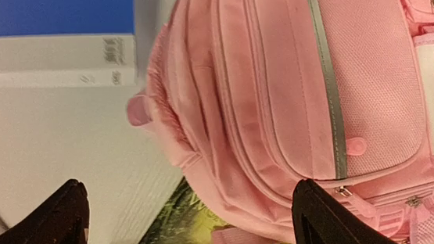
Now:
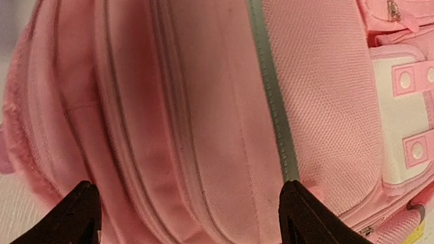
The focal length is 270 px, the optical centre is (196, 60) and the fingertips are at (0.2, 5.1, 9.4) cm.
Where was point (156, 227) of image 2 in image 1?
[240, 156]
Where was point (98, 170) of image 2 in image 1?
[208, 110]
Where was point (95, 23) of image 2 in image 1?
[211, 21]
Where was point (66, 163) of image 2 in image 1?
[188, 99]
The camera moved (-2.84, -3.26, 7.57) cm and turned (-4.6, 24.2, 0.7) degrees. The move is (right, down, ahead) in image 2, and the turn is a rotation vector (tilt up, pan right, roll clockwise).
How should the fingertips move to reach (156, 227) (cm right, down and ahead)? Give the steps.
In image 1: (240, 156)
Lens distortion: too large to triangulate
Estimated depth ~ 12.6 cm
Right of the camera ~ -2.2 cm
Down from the camera ~ 9.1 cm
From the fingertips = (right, down, depth) - fingertips = (-2.2, 9.1, 12.6) - (0.2, 5.1, 9.4) = (-2.4, 4.0, 3.2) cm
Between the fingers? no
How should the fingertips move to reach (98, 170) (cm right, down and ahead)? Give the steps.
In image 1: (208, 110)
Lens distortion: too large to triangulate
Estimated depth ~ 11.9 cm
Right of the camera ~ -4.8 cm
Down from the camera ~ 5.4 cm
From the fingertips = (right, down, depth) - fingertips = (-4.8, 5.4, 11.9) - (0.2, 5.1, 9.4) = (-5.0, 0.3, 2.5) cm
Between the fingers? no
